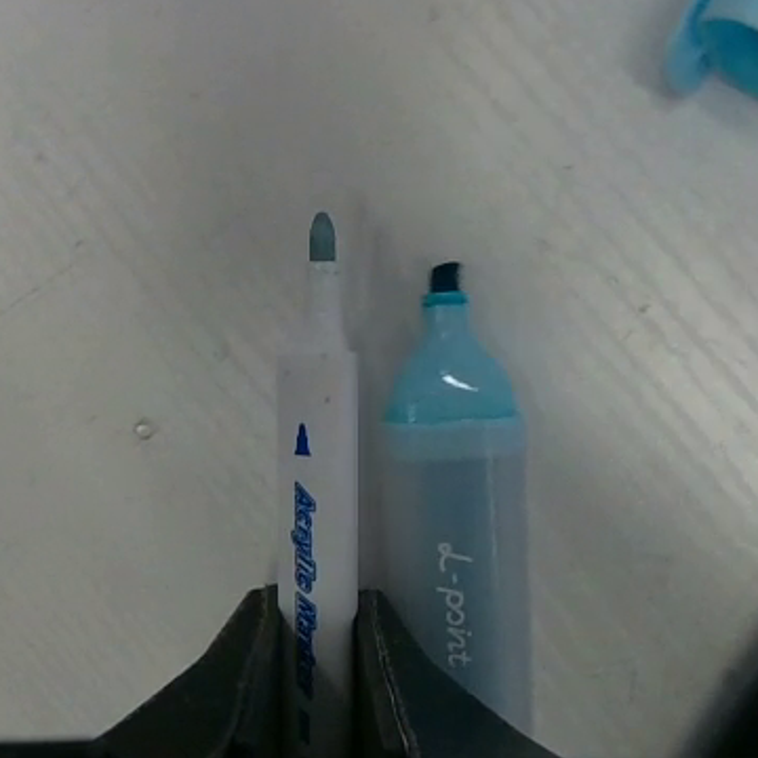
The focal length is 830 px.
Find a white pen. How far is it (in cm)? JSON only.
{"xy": [316, 365], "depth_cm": 13.1}
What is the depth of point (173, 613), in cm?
16.1
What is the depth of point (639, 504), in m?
0.139
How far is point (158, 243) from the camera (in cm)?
14.8
